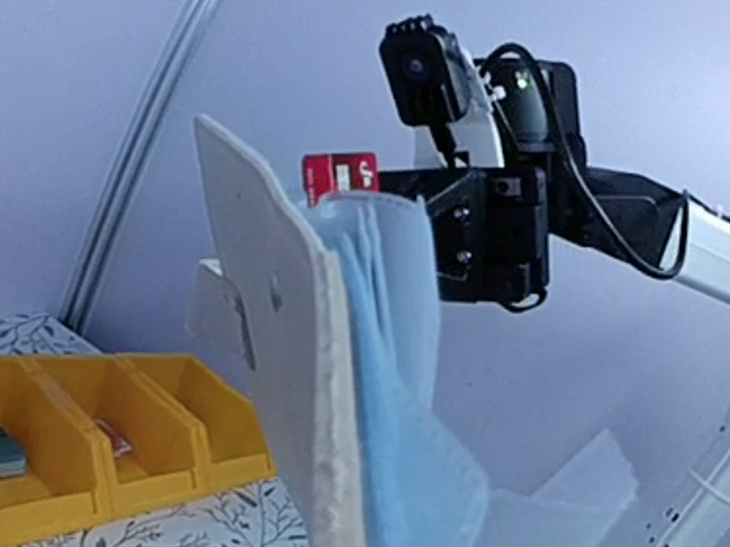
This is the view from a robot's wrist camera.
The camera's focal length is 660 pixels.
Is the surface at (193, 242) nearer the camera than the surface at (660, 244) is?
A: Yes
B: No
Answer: B
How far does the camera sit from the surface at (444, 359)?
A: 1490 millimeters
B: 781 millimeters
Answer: B
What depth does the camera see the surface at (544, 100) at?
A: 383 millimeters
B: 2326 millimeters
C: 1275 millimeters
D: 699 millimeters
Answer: A
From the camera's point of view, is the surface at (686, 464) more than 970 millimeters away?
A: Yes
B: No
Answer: B
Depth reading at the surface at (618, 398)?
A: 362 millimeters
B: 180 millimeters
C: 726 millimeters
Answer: C
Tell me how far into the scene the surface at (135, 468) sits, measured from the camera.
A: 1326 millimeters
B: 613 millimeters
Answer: B
